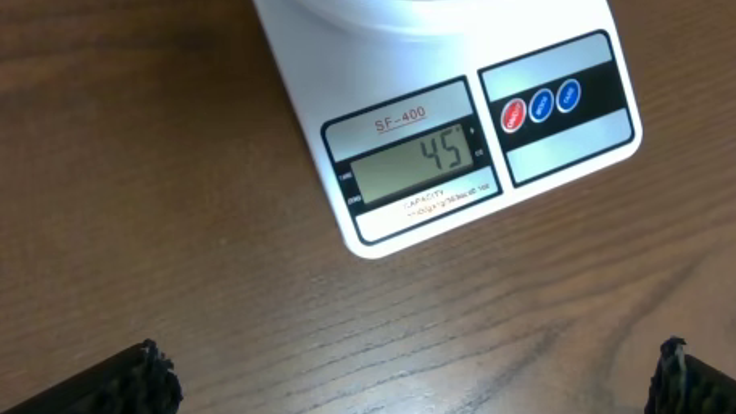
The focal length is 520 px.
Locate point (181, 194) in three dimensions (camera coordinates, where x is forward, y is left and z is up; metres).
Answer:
(0.232, 0.079, 0.006)

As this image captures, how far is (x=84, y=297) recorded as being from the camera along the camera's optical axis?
22.7 centimetres

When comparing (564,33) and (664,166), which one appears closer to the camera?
(564,33)

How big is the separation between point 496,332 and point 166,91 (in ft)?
0.603

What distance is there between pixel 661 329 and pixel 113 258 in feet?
0.849

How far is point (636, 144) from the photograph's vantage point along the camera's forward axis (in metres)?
0.238

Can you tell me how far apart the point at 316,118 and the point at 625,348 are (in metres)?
0.187

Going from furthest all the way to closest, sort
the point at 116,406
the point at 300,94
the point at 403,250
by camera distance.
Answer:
the point at 403,250, the point at 300,94, the point at 116,406

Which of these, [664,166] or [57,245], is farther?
[664,166]

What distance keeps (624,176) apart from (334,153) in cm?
14.7

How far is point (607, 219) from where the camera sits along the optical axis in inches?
9.90

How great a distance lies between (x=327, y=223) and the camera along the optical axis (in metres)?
0.238

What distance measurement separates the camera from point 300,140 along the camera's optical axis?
0.237 m

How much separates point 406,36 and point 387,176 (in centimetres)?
5.9

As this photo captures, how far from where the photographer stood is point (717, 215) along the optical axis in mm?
258

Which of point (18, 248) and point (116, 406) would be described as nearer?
point (116, 406)

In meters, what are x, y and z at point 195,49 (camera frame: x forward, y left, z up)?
(0.234, 0.074, 0.069)

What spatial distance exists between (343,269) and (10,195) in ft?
0.455

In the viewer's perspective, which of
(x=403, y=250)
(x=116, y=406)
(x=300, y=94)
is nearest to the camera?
(x=116, y=406)

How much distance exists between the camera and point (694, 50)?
0.259 m

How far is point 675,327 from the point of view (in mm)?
254

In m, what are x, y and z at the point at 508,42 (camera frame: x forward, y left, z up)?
(0.226, -0.062, 0.073)

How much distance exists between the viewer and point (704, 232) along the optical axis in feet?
0.843
